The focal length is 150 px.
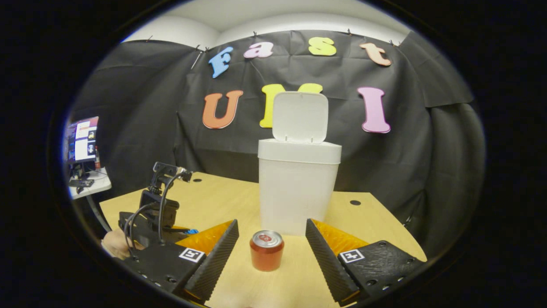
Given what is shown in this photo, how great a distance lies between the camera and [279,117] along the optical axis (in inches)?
18.27

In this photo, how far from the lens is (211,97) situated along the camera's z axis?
0.853 m

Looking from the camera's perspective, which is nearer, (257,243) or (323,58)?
(257,243)

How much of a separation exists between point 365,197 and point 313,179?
485 mm

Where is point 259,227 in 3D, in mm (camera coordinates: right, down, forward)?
(-43, 250, 374)

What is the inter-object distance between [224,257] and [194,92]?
45.25 inches

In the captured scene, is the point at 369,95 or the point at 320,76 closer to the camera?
the point at 369,95

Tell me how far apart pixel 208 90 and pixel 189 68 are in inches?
15.84

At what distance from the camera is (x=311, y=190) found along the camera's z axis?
0.302 metres

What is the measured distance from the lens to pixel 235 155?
2.648ft

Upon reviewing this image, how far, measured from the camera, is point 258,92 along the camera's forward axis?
77.2 cm

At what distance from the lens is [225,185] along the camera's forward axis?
2.342 ft

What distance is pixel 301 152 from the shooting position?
29.1cm

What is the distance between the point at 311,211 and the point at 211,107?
35.84 inches

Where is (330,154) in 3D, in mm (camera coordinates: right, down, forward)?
(122, 0, 285)

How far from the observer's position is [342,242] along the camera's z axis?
0.267ft

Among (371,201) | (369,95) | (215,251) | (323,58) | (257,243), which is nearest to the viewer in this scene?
(215,251)

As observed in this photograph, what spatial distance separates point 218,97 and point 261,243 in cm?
95.7

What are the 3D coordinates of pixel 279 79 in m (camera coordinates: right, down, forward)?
(0.036, -0.505, 0.728)

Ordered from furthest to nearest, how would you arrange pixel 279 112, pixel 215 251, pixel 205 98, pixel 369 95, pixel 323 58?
1. pixel 205 98
2. pixel 323 58
3. pixel 369 95
4. pixel 279 112
5. pixel 215 251

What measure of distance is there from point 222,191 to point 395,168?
3.026ft

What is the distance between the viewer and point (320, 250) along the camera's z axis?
3.31 inches

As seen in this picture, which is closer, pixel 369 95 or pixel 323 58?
pixel 369 95
